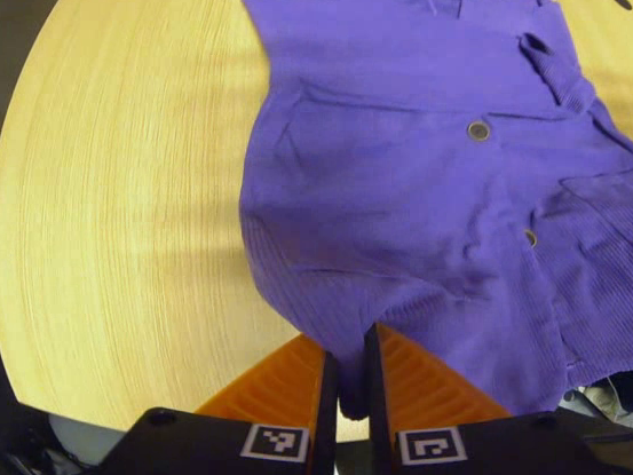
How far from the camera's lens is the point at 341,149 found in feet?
1.105

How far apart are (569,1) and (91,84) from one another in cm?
73.8

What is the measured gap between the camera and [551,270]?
302 millimetres

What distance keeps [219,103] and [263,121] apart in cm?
5.8

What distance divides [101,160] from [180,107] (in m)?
0.111

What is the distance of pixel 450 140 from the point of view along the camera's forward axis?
33.6 cm

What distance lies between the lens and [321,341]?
13.9cm

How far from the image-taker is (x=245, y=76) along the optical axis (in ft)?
1.163

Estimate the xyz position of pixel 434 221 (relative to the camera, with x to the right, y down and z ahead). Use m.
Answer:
(0.108, -0.015, 0.323)

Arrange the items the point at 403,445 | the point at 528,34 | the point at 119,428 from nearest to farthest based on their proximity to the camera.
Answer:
the point at 403,445
the point at 119,428
the point at 528,34

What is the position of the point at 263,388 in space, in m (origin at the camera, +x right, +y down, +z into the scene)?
(-0.018, 0.055, 0.108)

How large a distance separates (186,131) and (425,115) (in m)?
0.248

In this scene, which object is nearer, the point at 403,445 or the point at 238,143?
the point at 403,445

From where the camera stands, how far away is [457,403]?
9.3 centimetres

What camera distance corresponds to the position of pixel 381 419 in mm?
91

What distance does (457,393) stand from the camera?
99 mm

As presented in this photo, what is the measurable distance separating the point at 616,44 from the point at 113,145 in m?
0.747

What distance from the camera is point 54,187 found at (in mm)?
339

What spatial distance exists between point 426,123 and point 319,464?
1.136 feet

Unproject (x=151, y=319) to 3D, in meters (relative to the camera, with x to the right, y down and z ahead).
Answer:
(-0.157, 0.093, 0.319)

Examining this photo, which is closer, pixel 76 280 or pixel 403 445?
pixel 403 445

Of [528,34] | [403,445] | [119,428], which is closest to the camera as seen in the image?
[403,445]

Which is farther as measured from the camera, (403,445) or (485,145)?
(485,145)
